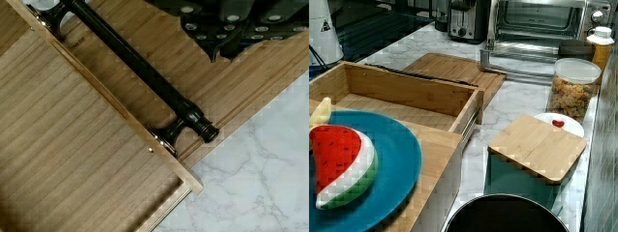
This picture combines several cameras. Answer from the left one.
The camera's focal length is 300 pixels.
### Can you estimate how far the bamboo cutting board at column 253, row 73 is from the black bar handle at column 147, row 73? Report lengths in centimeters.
I'd say 15.7 cm.

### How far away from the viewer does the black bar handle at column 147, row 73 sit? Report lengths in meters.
0.383 m or so.

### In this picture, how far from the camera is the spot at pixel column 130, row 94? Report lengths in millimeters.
448 mm from the camera.

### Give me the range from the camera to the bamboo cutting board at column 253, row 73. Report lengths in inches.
16.7 in, roughly.

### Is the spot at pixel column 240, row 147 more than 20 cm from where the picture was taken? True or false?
true

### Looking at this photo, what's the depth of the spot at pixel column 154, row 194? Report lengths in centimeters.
I'd say 42.0 cm.

